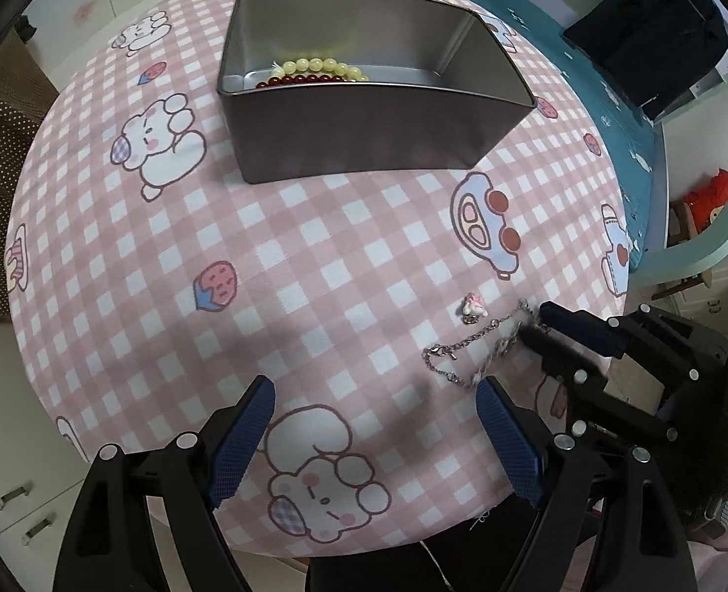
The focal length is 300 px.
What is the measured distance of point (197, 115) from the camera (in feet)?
0.470

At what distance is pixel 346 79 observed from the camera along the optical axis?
0.161m

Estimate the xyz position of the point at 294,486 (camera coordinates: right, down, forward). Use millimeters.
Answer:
(-36, 95, 128)

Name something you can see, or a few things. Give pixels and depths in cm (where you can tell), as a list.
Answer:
- grey metal tin (364, 85): 9.1 cm
- dark red bead bracelet (300, 78)
- yellow bead bracelet (320, 66)
- round table (325, 257): 14.7 cm

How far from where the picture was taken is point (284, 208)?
0.481ft

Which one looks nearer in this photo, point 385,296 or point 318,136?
point 318,136

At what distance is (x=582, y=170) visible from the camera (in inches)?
7.89

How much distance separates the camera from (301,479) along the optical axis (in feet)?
0.425

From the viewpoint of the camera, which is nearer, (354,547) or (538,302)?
(354,547)

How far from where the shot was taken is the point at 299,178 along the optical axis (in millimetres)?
151

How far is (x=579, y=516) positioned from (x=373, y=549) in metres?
0.137

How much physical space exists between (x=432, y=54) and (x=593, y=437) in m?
0.251

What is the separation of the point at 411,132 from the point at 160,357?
0.535 ft

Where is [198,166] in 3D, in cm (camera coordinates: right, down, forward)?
(-9.3, -7.2, 14.0)

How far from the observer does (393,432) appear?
0.465ft

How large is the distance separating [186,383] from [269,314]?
0.056 meters

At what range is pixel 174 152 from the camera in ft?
0.453
